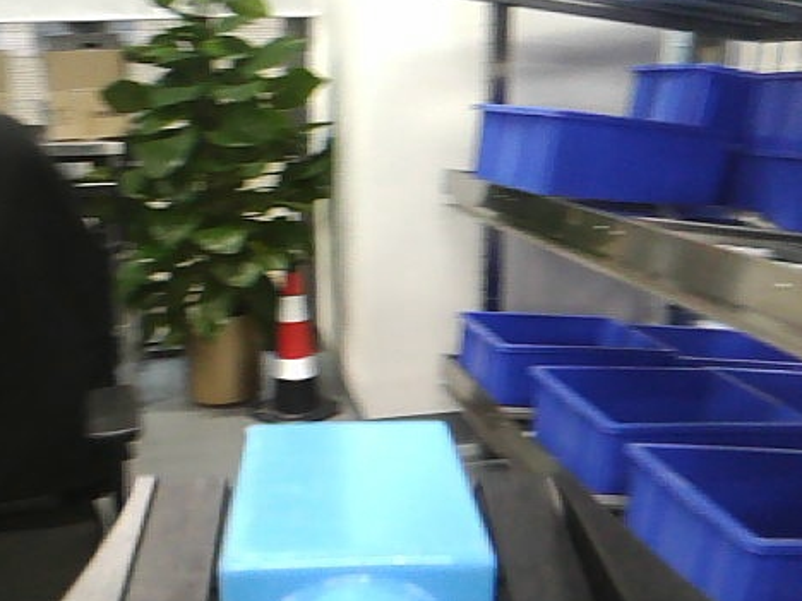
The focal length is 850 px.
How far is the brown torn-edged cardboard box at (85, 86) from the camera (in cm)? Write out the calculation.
Real size ~ 26.5 cm
Edges: (85, 50), (87, 139)
Size in pixels = sqrt((87 - 85)**2 + (139 - 50)**2) = 89 px
Distance from the camera = focal length * real size / size in pixels = 850 * 26.5 / 89 = 253.1 cm
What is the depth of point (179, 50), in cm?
257.0
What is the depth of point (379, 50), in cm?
220.1
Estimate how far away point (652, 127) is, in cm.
164.4
